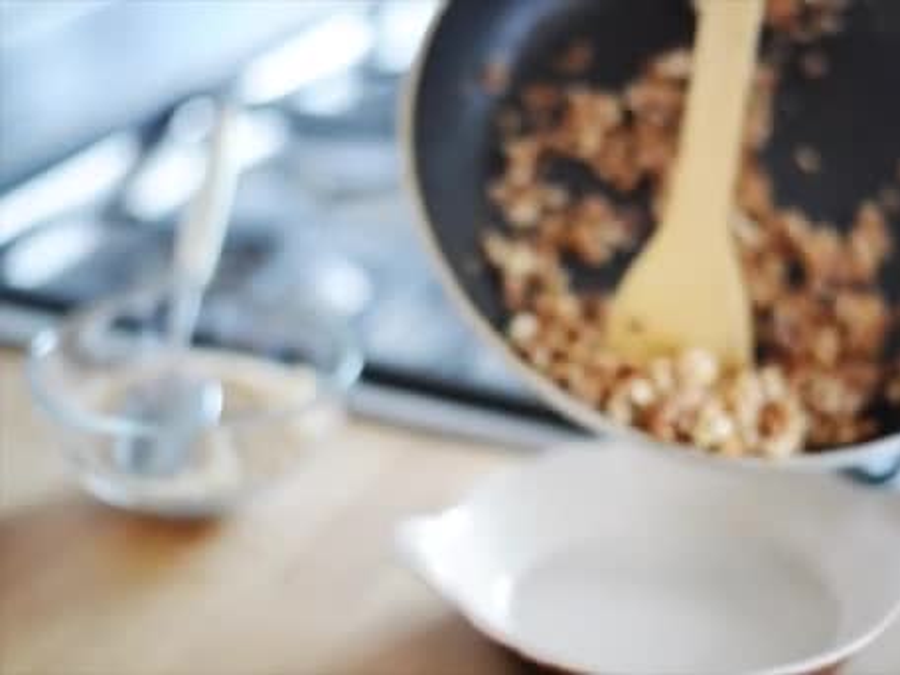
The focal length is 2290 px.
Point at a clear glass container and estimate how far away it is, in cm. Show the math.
Position in the image: (225, 358)
Endpoints: (40, 405), (356, 377)
Size in pixels = √((356 - 40)² + (405 - 377)²) = 317 px
Actual size ≈ 13.5 cm
Depth = focal length × actual size / size in pixels = 2290 × 13.5 / 317 = 97.5 cm
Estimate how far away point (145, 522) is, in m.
0.91
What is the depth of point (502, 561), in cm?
88.4
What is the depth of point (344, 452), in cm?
96.1
